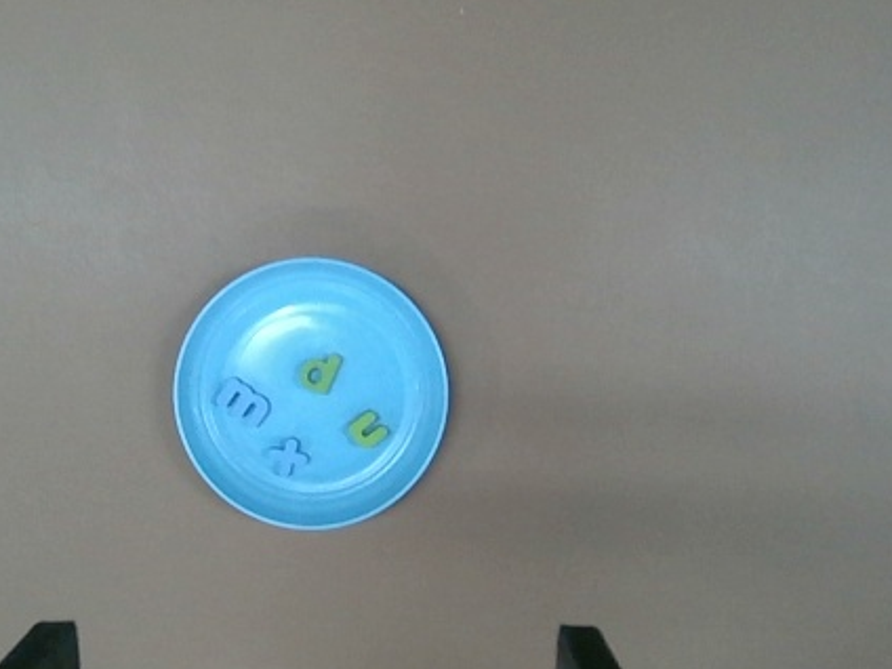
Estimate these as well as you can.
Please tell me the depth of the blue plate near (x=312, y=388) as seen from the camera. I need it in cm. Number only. 61.4
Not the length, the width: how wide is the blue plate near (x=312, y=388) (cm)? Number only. 19.8
